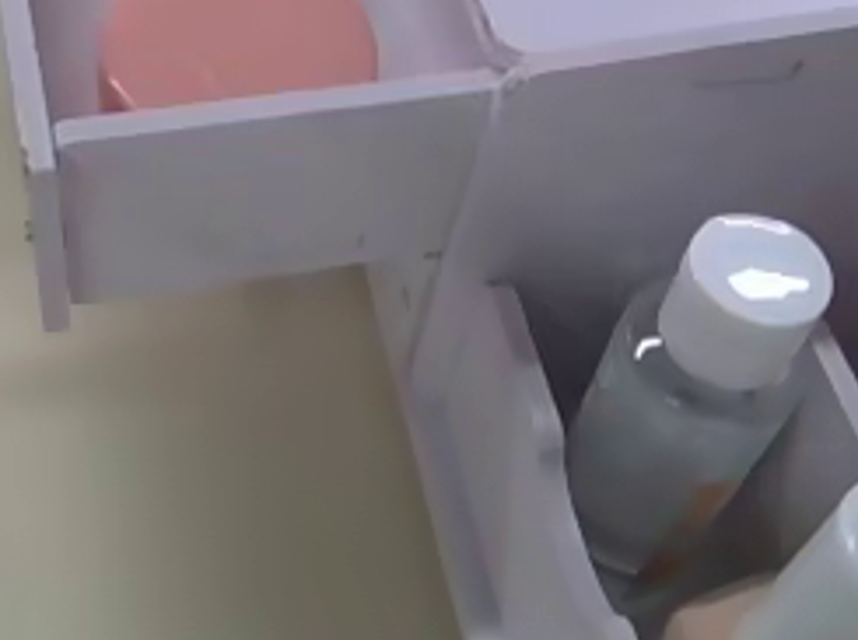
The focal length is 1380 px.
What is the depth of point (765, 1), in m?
0.24
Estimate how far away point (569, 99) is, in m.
0.23
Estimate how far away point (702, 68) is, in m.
0.23
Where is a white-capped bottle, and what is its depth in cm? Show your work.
Pixel: (691, 400)
Opposite edges: (605, 351), (774, 435)
Span in the image = √((774 - 605)² + (435 - 351)²) = 189 px
True span ≈ 3.1 cm
Depth = focal length · true span / span in the image = 1380 · 3.1 / 189 = 22.6 cm
